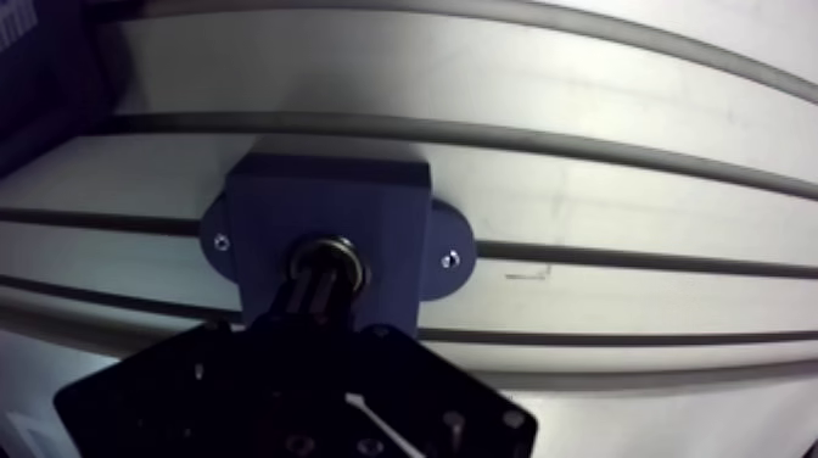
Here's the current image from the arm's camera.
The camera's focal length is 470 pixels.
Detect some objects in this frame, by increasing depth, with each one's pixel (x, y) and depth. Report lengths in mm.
dark blue box: [54, 88], 156 mm
metal ring: [342, 245], 169 mm

